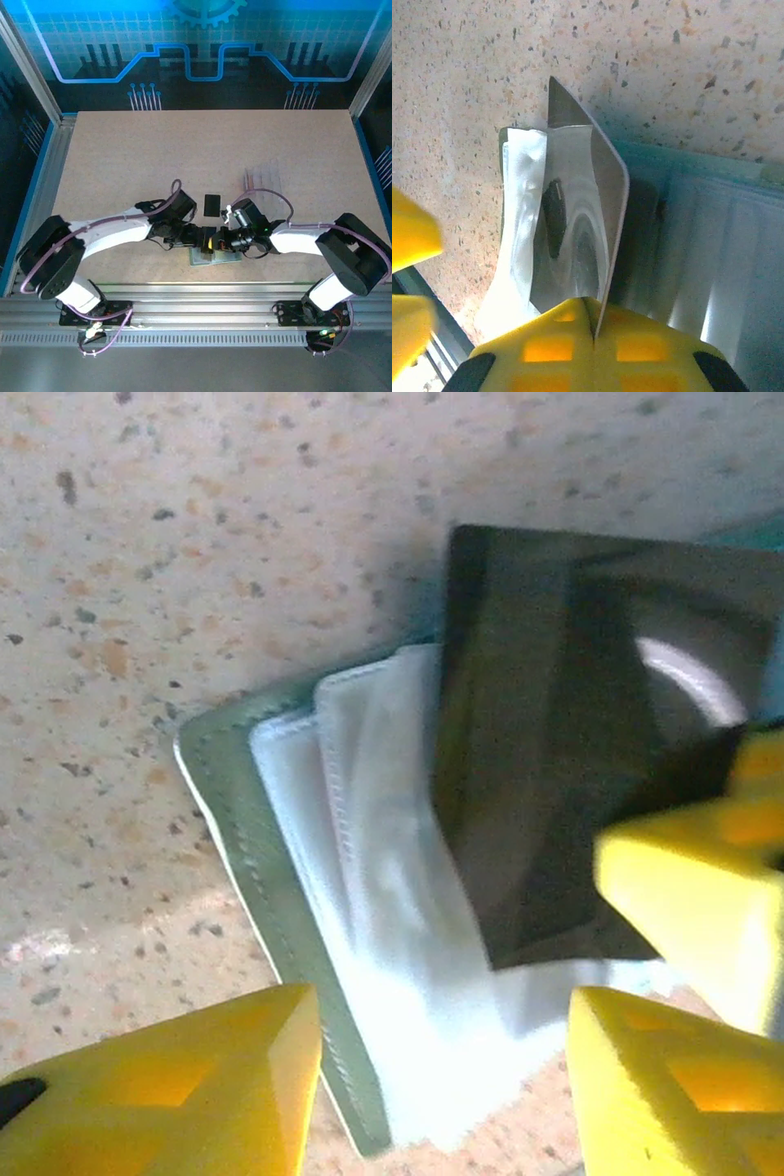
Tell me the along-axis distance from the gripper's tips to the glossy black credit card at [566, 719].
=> 34 mm
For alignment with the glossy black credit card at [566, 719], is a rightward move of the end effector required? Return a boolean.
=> true
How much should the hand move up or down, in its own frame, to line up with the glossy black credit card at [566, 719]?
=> up: 33 mm
